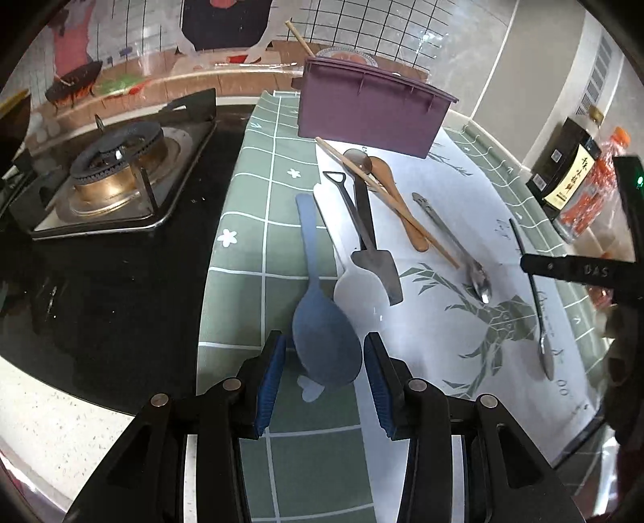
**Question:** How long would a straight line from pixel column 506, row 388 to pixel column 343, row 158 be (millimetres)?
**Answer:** About 265 millimetres.

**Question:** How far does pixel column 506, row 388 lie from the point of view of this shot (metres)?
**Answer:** About 0.134 metres.

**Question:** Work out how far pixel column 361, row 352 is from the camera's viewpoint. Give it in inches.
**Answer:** About 5.1 inches.

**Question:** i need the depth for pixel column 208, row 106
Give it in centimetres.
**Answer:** About 23.5 centimetres.

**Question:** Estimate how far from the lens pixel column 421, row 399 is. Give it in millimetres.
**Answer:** About 68 millimetres.

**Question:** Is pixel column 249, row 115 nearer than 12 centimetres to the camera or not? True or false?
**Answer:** False.

